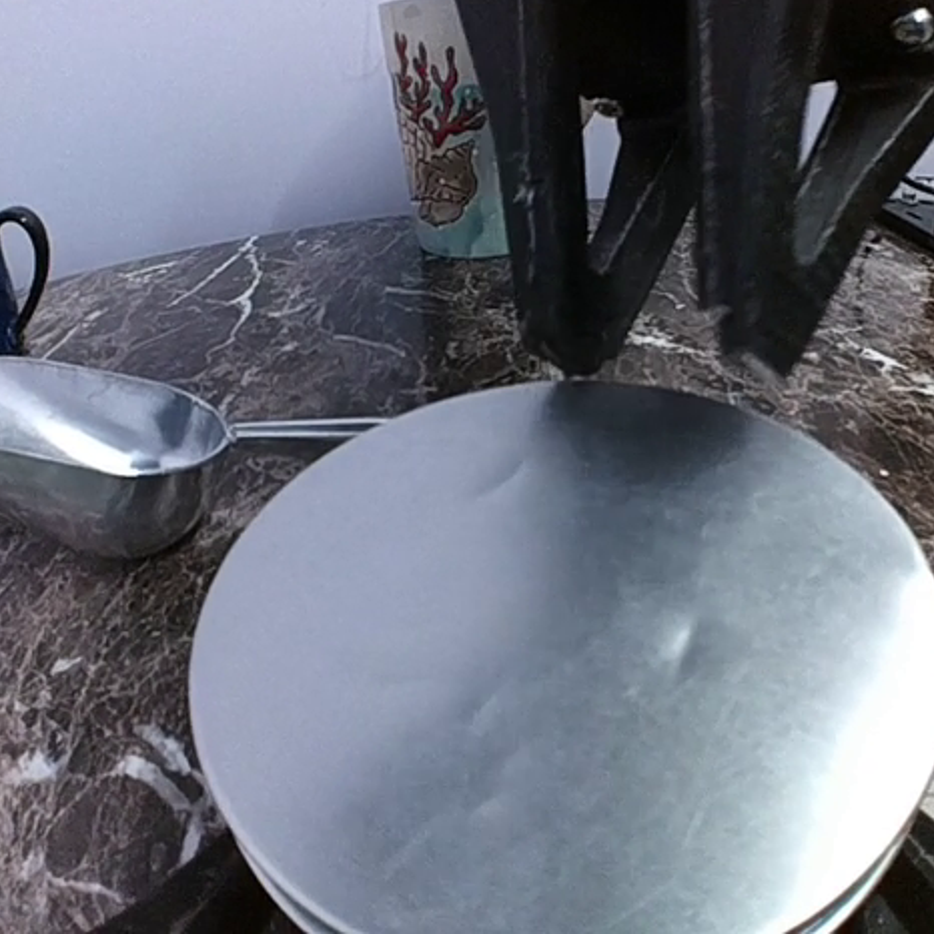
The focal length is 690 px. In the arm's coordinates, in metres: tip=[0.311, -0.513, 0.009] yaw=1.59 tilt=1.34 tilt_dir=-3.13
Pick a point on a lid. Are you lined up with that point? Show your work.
Lid: pixel (570, 654)
Going straight down, the gripper lands at: (578, 819)
Error right in the image: about -0.001 m
Error up in the image: about 0.000 m
Image right, in the arm's axes = (cos(yaw), sin(yaw)) = (cos(1.59), sin(1.59)) = (-0.019, 1.000)
Image up, in the arm's axes = (-sin(yaw), cos(yaw)) = (-1.000, -0.019)
Move = error right * image right + error up * image up = -0.001 * (-0.019, 1.000) + 0.000 * (-1.000, -0.019) = (0.000, -0.001) m
Goal = tip + move = (0.311, -0.513) + (0.000, -0.001) = (0.311, -0.514) m
Length of the move = sqrt(0.000^2 + (-0.001)^2) = 0.001 m
Lined up (within 0.02 m)? 0.001 < 0.02, so yes
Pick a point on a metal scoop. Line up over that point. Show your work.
Metal scoop: pixel (71, 423)
Going straight down, the gripper lands at: (578, 819)
Error right in the image: about -0.139 m
Error up in the image: about 0.091 m
Image right, in the arm's axes = (cos(yaw), sin(yaw)) = (cos(1.59), sin(1.59)) = (-0.019, 1.000)
Image up, in the arm's axes = (-sin(yaw), cos(yaw)) = (-1.000, -0.019)
Move = error right * image right + error up * image up = -0.139 * (-0.019, 1.000) + 0.091 * (-1.000, -0.019) = (-0.088, -0.141) m
Goal = tip + move = (0.311, -0.513) + (-0.088, -0.141) = (0.223, -0.654) m
Length of the move = sqrt((-0.088)^2 + (-0.141)^2) = 0.166 m
Lined up before the move (within 0.02 m)? 0.166 >= 0.02, so no
